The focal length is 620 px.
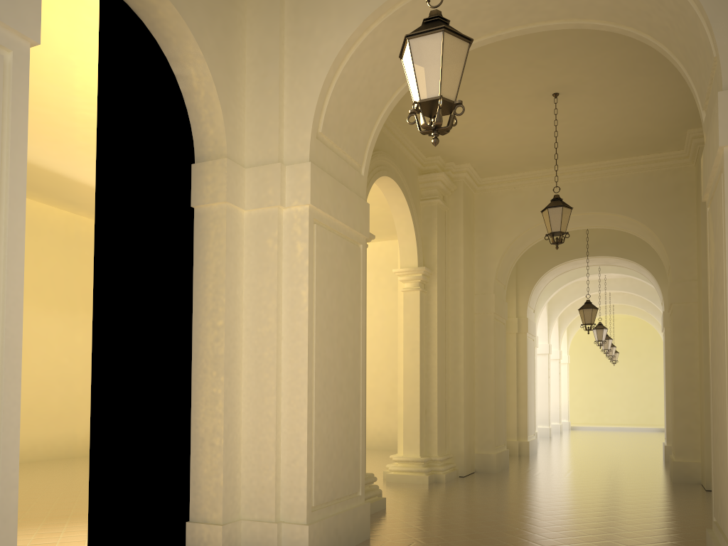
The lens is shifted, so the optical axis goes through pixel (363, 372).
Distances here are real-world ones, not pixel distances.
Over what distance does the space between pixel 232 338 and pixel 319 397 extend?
1.05 metres

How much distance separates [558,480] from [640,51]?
774 cm

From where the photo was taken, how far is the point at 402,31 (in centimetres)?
642

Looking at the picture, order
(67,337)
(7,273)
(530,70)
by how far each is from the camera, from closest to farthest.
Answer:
1. (7,273)
2. (530,70)
3. (67,337)

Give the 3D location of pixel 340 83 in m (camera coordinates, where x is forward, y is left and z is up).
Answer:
(6.42, 0.24, 2.98)

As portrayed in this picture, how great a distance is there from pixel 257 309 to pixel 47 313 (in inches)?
489

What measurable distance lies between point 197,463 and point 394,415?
13762 mm

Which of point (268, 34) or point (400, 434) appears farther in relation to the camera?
point (400, 434)

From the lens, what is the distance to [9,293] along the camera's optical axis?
3243 mm

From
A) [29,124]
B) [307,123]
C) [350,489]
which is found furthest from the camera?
[29,124]

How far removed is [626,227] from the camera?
13817mm

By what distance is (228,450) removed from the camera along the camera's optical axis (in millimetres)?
6100

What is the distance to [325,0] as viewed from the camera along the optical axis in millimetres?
6218

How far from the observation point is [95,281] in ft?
17.1

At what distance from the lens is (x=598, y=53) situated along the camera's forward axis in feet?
29.2

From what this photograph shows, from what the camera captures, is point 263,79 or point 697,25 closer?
point 697,25

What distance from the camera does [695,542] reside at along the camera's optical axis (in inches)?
284

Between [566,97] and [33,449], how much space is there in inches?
575

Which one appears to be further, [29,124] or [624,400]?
[624,400]

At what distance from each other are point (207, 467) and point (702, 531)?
20.0 ft

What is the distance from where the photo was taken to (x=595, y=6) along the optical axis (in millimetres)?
6105

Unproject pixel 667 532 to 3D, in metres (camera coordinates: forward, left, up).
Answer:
(7.75, -3.77, -1.99)

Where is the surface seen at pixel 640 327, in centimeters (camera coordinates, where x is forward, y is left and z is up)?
(3720, -1650, 269)
